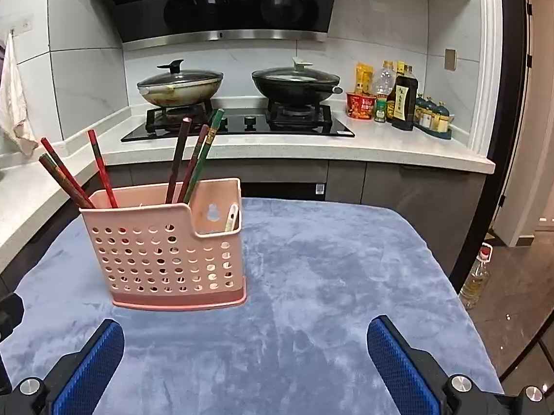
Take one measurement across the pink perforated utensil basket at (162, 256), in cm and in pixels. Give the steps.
Physical span: about 16.1 cm
Edges: (159, 183), (169, 310)
Apparent span = sqrt((169 - 159)^2 + (310 - 183)^2) = 127 px
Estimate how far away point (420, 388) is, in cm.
6.2
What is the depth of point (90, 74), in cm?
89.5
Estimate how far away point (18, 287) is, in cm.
41.1
